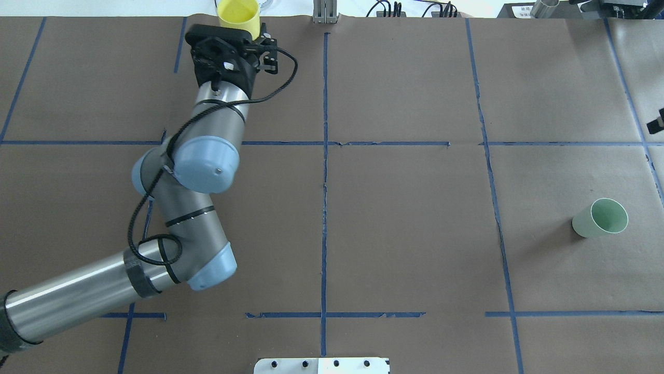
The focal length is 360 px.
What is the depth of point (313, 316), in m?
0.76
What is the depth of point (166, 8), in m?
1.18
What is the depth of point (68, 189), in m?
0.85
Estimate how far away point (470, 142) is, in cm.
90.0
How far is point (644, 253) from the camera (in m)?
0.81
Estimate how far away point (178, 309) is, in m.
0.76
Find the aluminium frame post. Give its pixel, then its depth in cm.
(324, 11), 99.3 cm
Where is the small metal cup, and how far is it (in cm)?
(541, 9), 107.4 cm
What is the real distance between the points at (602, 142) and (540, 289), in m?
0.42
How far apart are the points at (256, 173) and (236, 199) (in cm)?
7.5
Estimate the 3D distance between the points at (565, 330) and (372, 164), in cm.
53.8
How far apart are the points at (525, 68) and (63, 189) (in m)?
1.20
